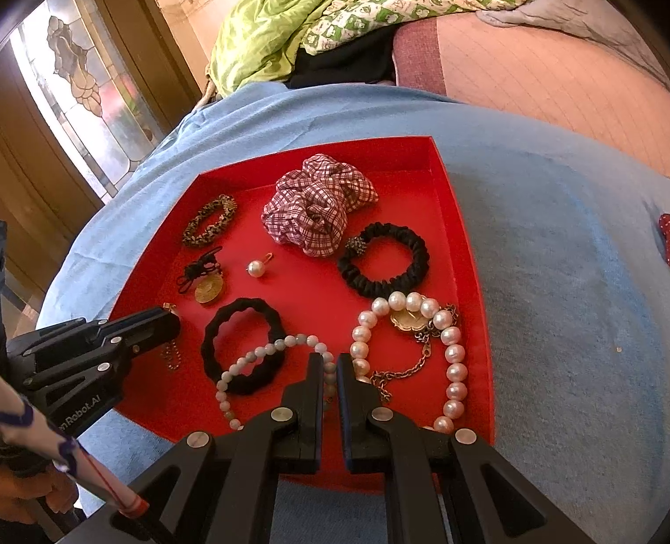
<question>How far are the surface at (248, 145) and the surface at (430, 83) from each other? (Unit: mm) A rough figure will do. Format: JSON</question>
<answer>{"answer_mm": 336}</answer>
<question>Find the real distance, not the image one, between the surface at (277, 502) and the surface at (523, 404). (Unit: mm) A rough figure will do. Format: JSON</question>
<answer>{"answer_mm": 129}</answer>
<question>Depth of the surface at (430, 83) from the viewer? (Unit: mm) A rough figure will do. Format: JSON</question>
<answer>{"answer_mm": 379}</answer>
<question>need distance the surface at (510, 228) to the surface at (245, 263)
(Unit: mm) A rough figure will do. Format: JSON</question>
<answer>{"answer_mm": 198}</answer>
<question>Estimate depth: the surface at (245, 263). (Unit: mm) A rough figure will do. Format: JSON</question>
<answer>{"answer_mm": 195}</answer>
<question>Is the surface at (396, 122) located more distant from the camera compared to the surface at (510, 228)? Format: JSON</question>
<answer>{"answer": true}</answer>
